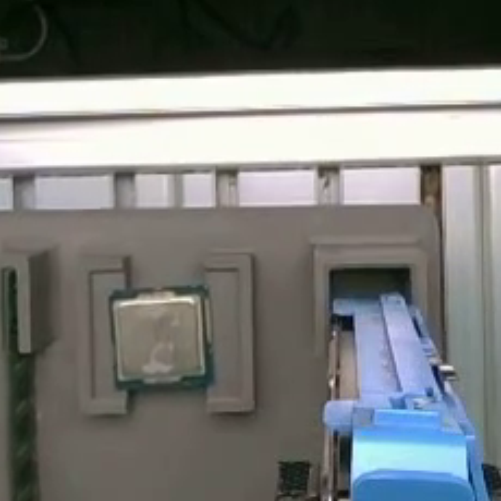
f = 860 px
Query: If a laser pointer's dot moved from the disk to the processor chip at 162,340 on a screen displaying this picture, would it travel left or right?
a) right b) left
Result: b
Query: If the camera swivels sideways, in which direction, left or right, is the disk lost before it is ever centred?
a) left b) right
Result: a
